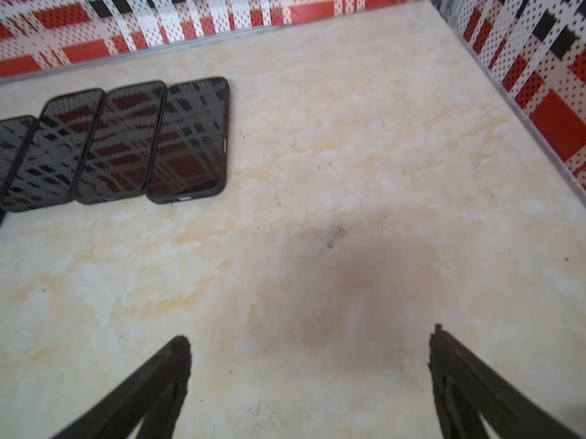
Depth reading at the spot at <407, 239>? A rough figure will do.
19 centimetres
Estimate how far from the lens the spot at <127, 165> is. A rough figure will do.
26 centimetres
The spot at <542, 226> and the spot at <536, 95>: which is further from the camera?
the spot at <536, 95>
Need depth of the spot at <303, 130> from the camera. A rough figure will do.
26 centimetres
